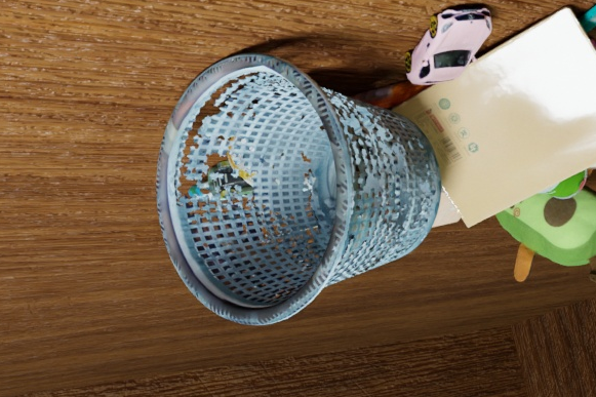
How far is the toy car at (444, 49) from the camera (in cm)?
85.0
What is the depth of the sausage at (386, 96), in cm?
94.4
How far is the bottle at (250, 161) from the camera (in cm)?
98.9
